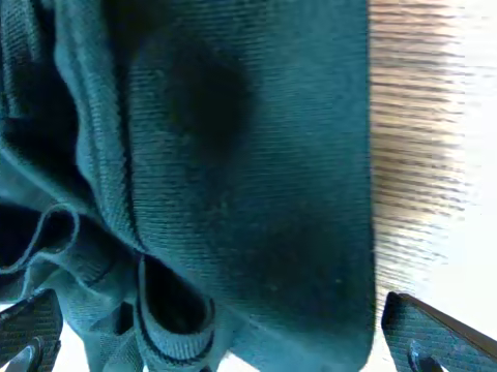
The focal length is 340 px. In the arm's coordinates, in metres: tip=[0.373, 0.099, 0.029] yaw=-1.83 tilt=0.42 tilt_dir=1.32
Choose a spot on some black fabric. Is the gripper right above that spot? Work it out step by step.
Black fabric: pixel (231, 269)
Going straight down, the gripper lands at: (274, 234)
Error right in the image: about 0.003 m
Error up in the image: about 0.019 m (as if seen from straight overhead; perspective puts the point's pixel below the landing spot)
Image right, in the arm's axes = (cos(yaw), sin(yaw)) = (cos(-1.83), sin(-1.83)) = (-0.256, -0.967)
Image up, in the arm's axes = (-sin(yaw), cos(yaw)) = (0.967, -0.256)
Move = error right * image right + error up * image up = 0.003 * (-0.256, -0.967) + 0.019 * (0.967, -0.256) = (0.018, -0.008) m
Goal = tip + move = (0.373, 0.099) + (0.018, -0.008) = (0.391, 0.091) m
Length of the move = sqrt(0.018^2 + (-0.008)^2) = 0.01970 m
Lined up (within 0.02 m)? 0.01970 < 0.02, so yes
